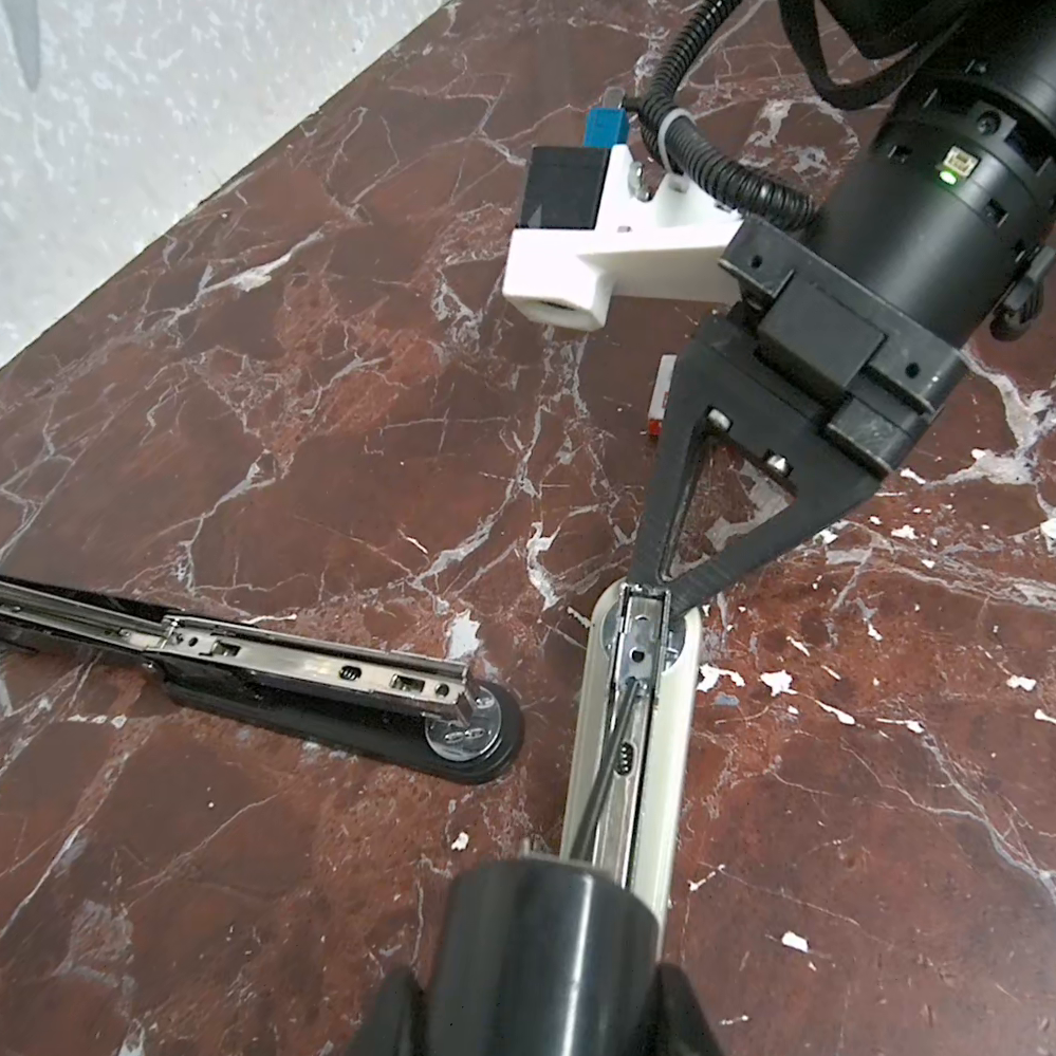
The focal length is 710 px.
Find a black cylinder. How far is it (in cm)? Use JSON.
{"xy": [540, 1005], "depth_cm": 7.7}
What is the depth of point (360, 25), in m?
0.582
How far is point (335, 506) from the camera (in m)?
0.340
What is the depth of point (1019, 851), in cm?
22.3
